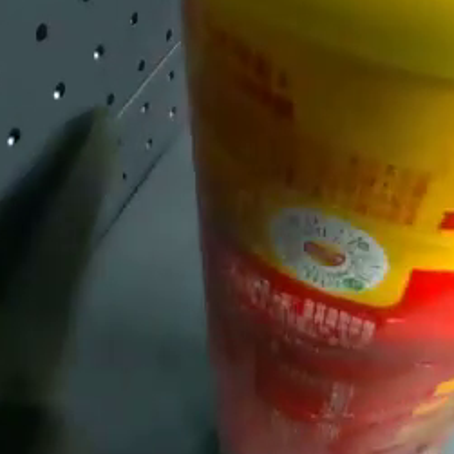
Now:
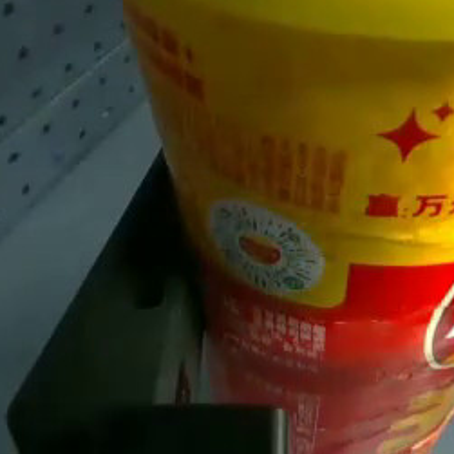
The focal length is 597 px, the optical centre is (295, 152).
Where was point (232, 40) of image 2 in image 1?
on the gripper
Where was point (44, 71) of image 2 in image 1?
[80, 106]
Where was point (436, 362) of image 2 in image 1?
on the gripper
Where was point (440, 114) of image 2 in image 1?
moved
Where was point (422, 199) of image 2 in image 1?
moved
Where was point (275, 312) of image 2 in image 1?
on the gripper
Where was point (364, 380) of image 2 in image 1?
on the gripper
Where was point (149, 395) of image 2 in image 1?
on the gripper
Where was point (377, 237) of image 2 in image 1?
moved
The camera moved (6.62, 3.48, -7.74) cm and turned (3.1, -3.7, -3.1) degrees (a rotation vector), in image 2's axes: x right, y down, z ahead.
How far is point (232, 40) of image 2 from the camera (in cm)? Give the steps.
Same point in image 1: it moves with the camera, so can't triangulate
Depth by eye ≈ 5.3 cm
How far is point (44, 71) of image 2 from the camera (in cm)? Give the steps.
Same point in image 1: (80, 106)
Lens distortion: small
Corrected for the turn = (80, 106) rotated by (-3.1, 3.7, 3.1) degrees = (125, 129)
Disparity in x = 125 - 44 = 81 px
Pixels from centre = 125 - 295 = -170 px
Depth = (focal length × move right - pixels from centre × move ahead) / disparity = (597 × 6.62 - (-170) × (-7.74)) / 81 = (3952.14 - 1315.8) / 81 = 2636.34 / 81 = 32.5 cm
